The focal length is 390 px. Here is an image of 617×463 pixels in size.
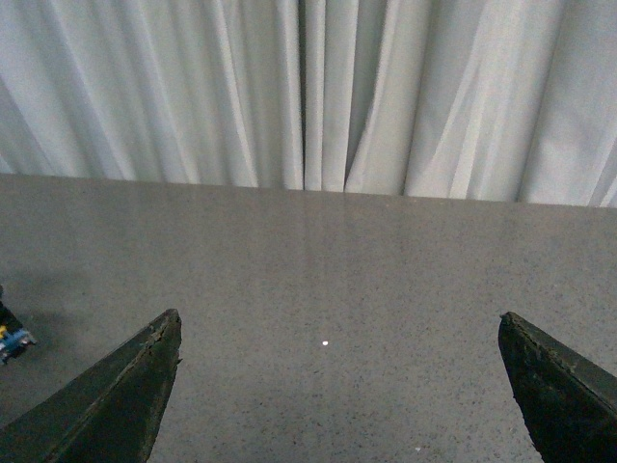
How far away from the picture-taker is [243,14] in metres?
0.572

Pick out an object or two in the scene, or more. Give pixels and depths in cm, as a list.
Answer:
- curtain [308,96]: 59.0 cm

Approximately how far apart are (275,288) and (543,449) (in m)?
0.401

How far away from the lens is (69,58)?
0.640m

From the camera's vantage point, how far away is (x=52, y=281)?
0.495m

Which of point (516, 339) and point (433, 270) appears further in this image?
point (433, 270)

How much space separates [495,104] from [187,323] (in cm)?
51.3

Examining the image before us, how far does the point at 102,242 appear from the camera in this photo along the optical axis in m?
0.574

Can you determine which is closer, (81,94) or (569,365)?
(569,365)

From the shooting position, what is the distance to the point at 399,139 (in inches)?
24.71

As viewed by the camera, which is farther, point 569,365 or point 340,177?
point 340,177

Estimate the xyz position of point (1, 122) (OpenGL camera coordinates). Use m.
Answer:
(-0.597, 0.220, -0.739)

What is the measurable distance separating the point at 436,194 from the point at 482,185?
0.076m

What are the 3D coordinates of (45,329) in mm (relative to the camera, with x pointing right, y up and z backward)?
(-294, -104, -424)

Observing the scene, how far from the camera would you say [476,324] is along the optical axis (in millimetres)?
410

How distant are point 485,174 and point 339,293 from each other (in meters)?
0.339

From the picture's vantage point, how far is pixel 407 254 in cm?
52.4

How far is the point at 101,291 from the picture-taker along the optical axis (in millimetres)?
477
